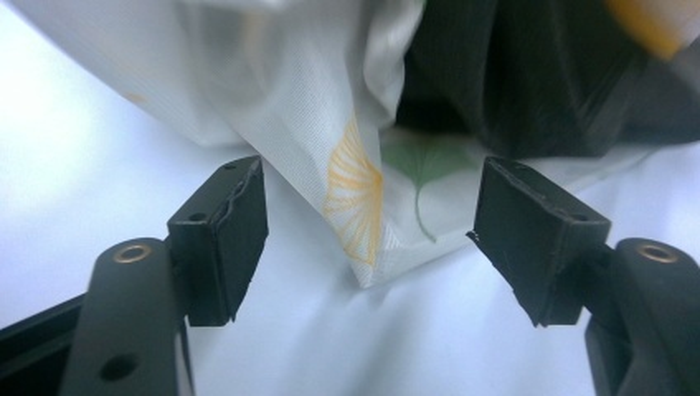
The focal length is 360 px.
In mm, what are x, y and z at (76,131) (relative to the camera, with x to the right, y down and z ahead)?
(-149, -37, 193)

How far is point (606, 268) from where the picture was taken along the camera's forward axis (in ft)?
0.228

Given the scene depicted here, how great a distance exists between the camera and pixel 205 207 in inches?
3.10

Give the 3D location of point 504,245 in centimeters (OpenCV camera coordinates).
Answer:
(3.9, 1.2, 9.0)

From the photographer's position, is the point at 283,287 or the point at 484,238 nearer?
the point at 484,238

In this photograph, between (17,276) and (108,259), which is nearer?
(108,259)

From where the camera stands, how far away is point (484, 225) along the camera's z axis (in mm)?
99

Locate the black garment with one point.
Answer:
[529, 75]

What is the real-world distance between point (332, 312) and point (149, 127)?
14.3 centimetres

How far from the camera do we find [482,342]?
5.20 inches

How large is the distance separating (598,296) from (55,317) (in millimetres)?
101

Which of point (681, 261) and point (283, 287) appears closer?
point (681, 261)

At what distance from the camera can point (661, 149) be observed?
186 millimetres

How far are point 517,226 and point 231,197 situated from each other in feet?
0.222

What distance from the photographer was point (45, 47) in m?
0.233

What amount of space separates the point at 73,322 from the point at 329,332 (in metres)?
0.087

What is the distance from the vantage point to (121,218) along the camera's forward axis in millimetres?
162

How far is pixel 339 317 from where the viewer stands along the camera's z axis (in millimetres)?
139
